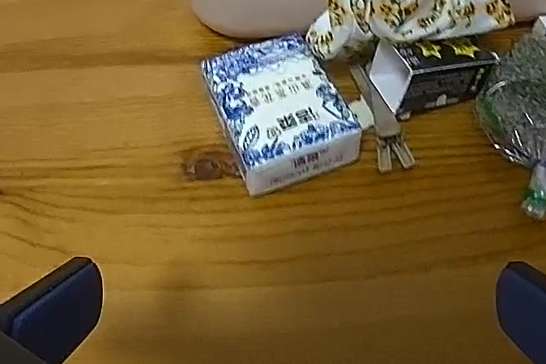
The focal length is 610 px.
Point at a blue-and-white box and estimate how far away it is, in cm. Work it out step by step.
Location: (280, 118)
Edge pixels: (224, 131), (336, 90)
Size in pixels = √((336 - 224)² + (131 - 90)²) = 119 px
Actual size ≈ 4.8 cm
Depth = focal length × actual size / size in pixels = 610 × 4.8 / 119 = 24.6 cm
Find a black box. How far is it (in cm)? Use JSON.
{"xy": [442, 72], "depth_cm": 24.4}
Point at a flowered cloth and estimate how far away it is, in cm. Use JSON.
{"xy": [405, 8], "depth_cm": 22.7}
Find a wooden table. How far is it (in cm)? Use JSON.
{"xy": [17, 94], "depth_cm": 27.8}
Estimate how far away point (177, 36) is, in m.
0.30
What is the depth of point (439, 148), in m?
0.25
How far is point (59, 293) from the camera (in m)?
0.12
